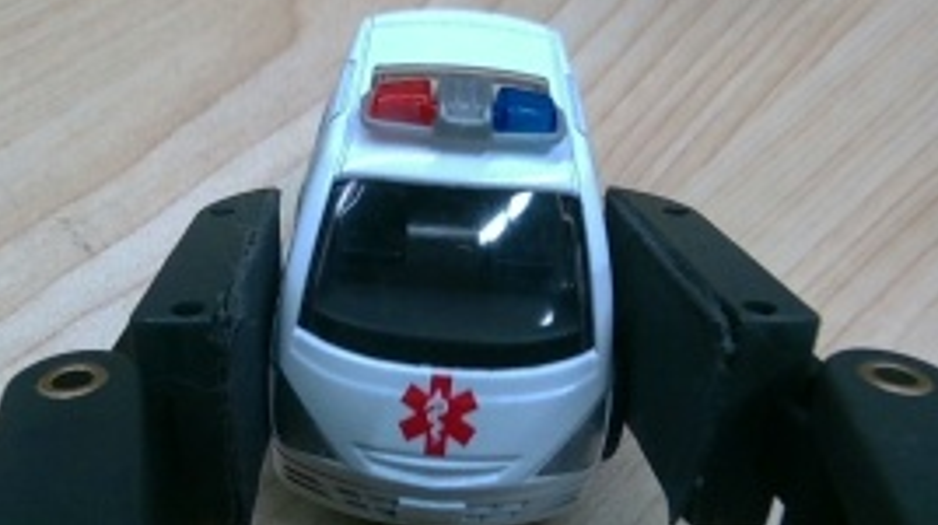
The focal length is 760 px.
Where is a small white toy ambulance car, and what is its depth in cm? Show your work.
Location: (453, 271)
Opposite edges: (288, 269), (607, 269)
Size in pixels = 607 − 288 = 319 px
Actual size ≈ 3.7 cm
Depth = focal length × actual size / size in pixels = 760 × 3.7 / 319 = 8.8 cm
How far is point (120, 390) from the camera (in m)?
0.071
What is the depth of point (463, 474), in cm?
8.1
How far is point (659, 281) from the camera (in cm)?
8.7
